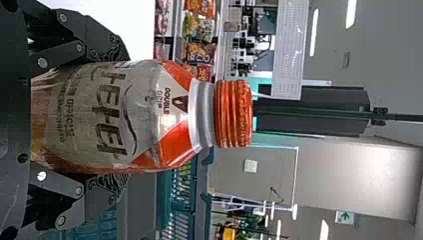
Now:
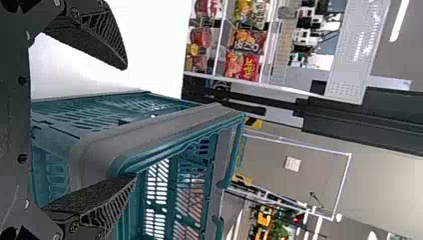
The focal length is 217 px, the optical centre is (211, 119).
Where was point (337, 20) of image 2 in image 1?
[267, 41]
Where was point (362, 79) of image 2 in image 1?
[298, 79]
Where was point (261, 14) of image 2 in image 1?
[209, 29]
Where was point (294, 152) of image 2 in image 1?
[250, 154]
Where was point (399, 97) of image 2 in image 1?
[328, 91]
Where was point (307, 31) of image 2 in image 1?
[244, 50]
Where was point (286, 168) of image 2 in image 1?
[246, 171]
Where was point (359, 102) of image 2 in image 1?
[298, 98]
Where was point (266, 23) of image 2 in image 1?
[214, 37]
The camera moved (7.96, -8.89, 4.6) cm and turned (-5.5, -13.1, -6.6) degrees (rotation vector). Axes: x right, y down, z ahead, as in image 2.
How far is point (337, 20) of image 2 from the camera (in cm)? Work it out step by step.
Same point in image 1: (267, 41)
Lens distortion: small
With the camera's turn undone = (267, 41) rotated by (5.5, 13.1, 6.6) degrees = (340, 18)
Shift in x = 340 - 337 = 3 px, too small to triangulate
Depth by eye ~ 754.2 cm
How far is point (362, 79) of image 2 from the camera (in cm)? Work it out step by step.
Same point in image 1: (298, 79)
Lens distortion: small
With the camera's turn undone = (298, 79) rotated by (5.5, 13.1, 6.6) degrees = (372, 65)
Shift in y = 65 - 79 = -14 px
Pixels from centre = 65 - 119 = -54 px
Depth = (focal length * move down - pixels from centre * move ahead) / shift = (217 * (-8.89) - (-54) * 4.6) / (-14) = (-1929.13 - (-248.4)) / (-14) = -1680.73 / (-14) = 120.1 cm
